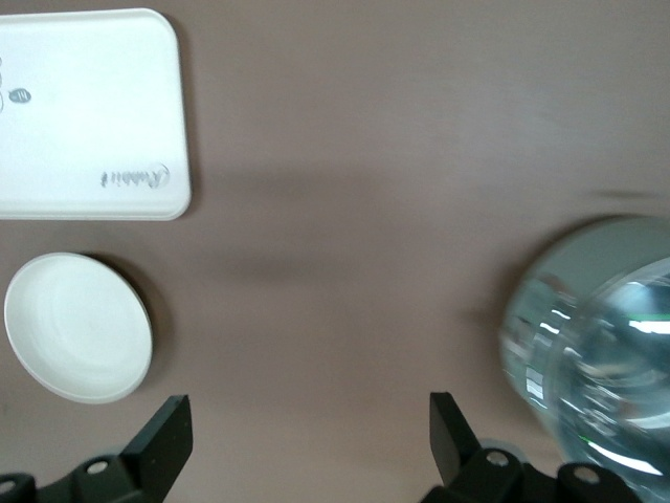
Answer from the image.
Query: I'd like to know the width of the plate at pixel (79,327).
1: 9cm 2: 20cm
Result: 2
Query: What distance separates the tray at pixel (90,115) from the camera?
1: 31cm 2: 64cm 3: 45cm
Result: 3
